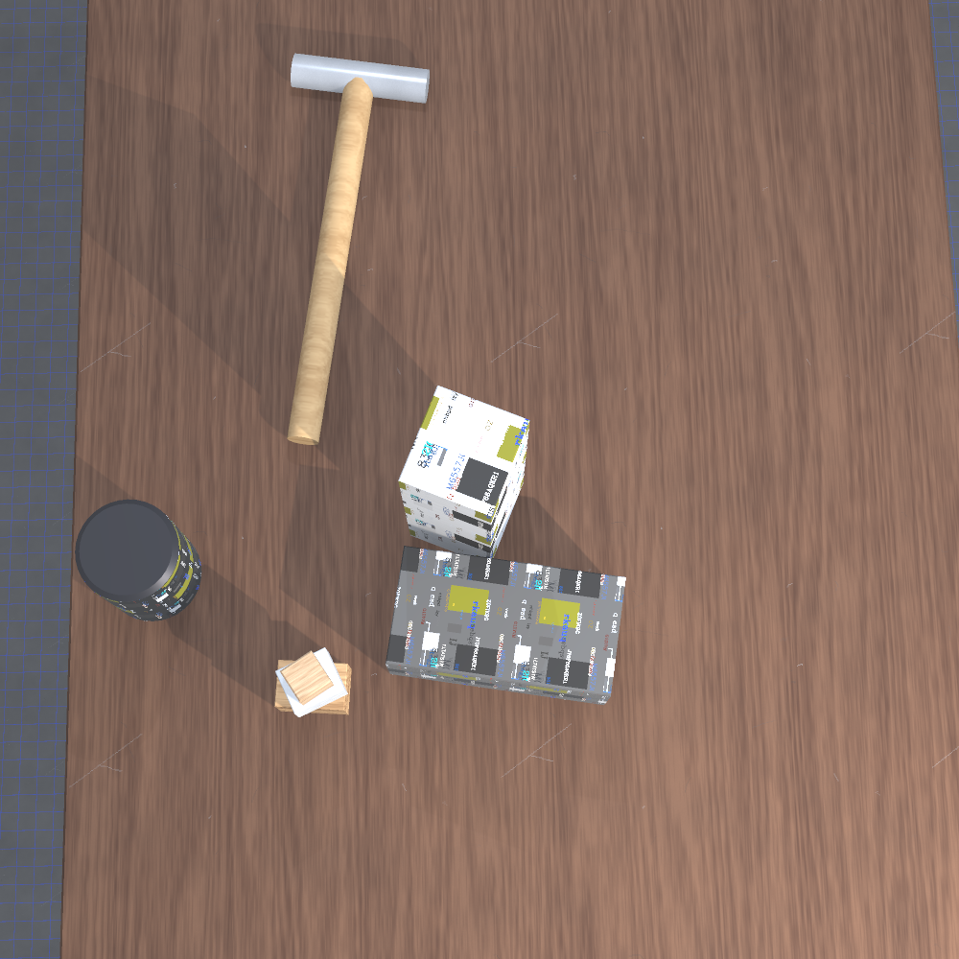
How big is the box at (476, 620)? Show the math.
Physical size ~ 16.3 cm
Edge pixels: (394, 609), (617, 641)
Size in the image = sqrt((617 - 394)**2 + (641 - 609)**2) = 225 px
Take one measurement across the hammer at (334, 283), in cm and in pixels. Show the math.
Physical size ~ 31.8 cm
Edge pixels: (315, 444), (361, 62)
Size in the image = sqrt((361 - 315)**2 + (444 - 62)**2) = 385 px
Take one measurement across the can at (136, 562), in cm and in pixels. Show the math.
Physical size ~ 7.1 cm
Edge pixels: (103, 596), (175, 524)
Size in the image = sqrt((175 - 103)**2 + (596 - 524)**2) = 102 px
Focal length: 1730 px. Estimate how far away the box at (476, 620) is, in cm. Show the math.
Depth = focal length * physical size / size in the image = 1730 * 16.3 / 225 = 125.3 cm
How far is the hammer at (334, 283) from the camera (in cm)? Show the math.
Depth = focal length * physical size / size in the image = 1730 * 31.8 / 385 = 142.9 cm
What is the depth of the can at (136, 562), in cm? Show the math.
Depth = focal length * physical size / size in the image = 1730 * 7.1 / 102 = 120.4 cm
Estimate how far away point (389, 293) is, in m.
1.381
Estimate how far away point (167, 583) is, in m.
1.228
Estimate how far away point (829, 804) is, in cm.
129.3
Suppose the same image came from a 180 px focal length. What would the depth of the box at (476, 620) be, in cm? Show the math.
Depth = focal length * physical size / size in the image = 180 * 16.3 / 225 = 13.0 cm
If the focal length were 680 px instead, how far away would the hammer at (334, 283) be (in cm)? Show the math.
Depth = focal length * physical size / size in the image = 680 * 31.8 / 385 = 56.2 cm
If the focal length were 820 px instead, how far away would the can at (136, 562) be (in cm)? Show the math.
Depth = focal length * physical size / size in the image = 820 * 7.1 / 102 = 57.1 cm
